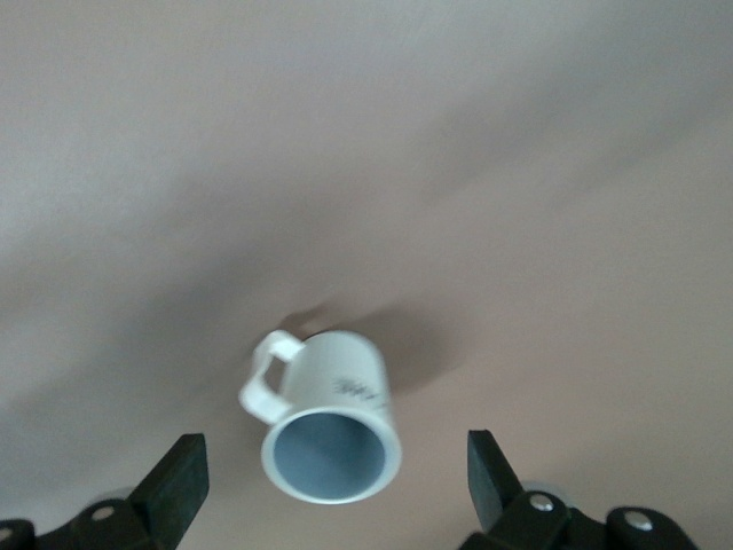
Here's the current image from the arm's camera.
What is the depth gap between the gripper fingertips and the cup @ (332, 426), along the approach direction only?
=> About 6.1 in
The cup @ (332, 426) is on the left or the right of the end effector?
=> Left
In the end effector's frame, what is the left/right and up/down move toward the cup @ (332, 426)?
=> 0.6 in to the left / 2.7 in down
